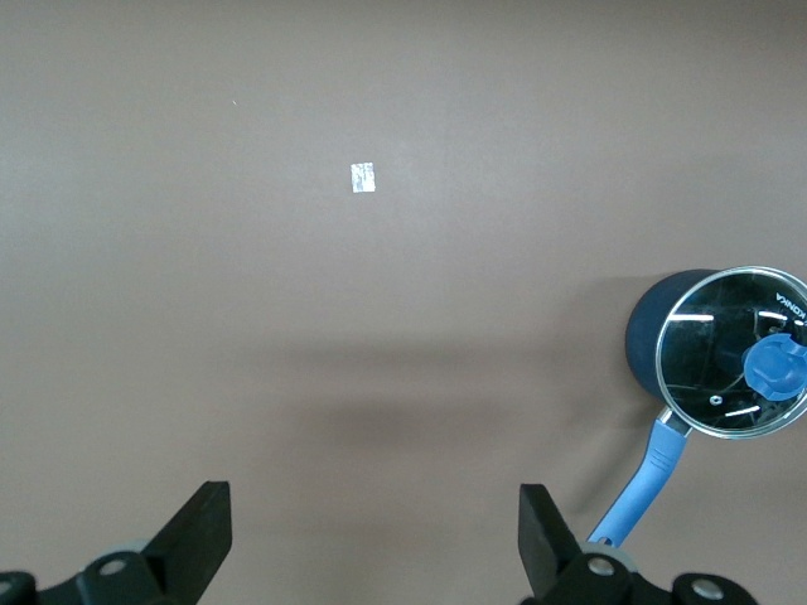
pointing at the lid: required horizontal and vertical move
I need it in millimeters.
For the TCP to aim directly at the lid, the required in-plane correction is 324 mm to the right and 5 mm up.
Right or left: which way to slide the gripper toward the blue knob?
For alignment with the blue knob, the direction of travel is right.
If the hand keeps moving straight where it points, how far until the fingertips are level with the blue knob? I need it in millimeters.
Along the tool axis, the blue knob sits beyond the tool tip by 263 mm.
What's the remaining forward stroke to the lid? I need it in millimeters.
The lid lies ahead of the gripper tips, along the gripper axis, by 305 mm.
